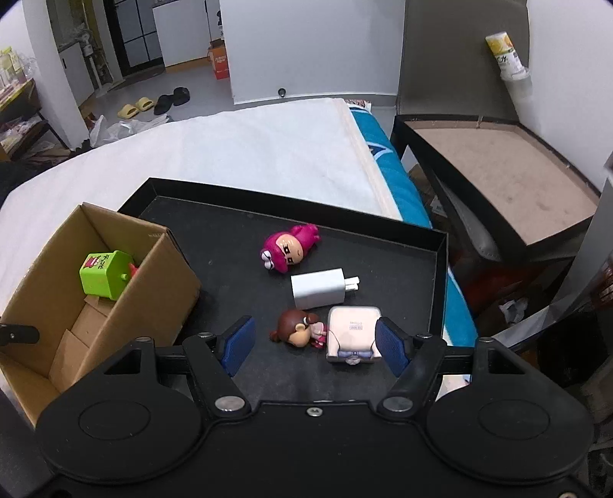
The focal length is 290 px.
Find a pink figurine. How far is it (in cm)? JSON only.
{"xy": [284, 248], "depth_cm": 28.1}
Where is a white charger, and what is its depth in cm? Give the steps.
Location: (313, 289)
Opposite edges: (293, 293), (359, 282)
Apparent size = √((359 − 293)² + (293 − 282)²) = 67 px
Actual size ≈ 6.3 cm
Distance from the camera = focal length × actual size / apparent size = 290 × 6.3 / 67 = 27.3 cm
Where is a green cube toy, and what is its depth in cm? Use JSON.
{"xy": [105, 272], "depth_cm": 23.2}
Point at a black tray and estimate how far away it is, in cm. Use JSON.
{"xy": [220, 227], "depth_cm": 34.4}
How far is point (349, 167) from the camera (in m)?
0.396
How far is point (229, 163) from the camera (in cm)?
41.8
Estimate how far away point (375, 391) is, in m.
0.228
